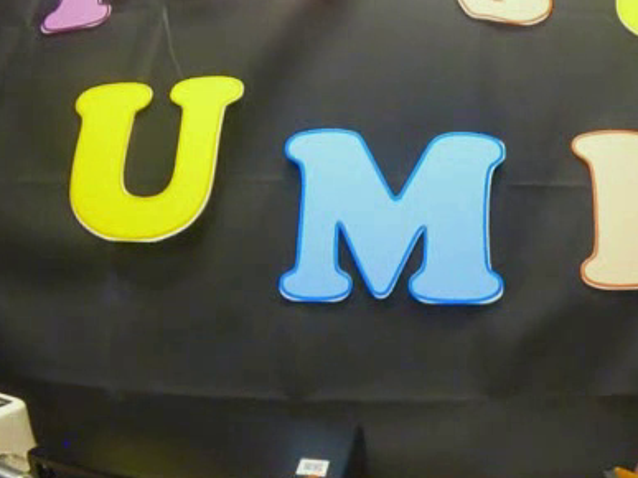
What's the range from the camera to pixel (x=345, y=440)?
Its depth is about 54.4 cm.
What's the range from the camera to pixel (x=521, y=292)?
Its depth is about 72.1 cm.
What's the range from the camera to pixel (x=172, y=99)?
Its depth is about 86.1 cm.
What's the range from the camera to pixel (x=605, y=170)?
Its depth is about 72.8 cm.
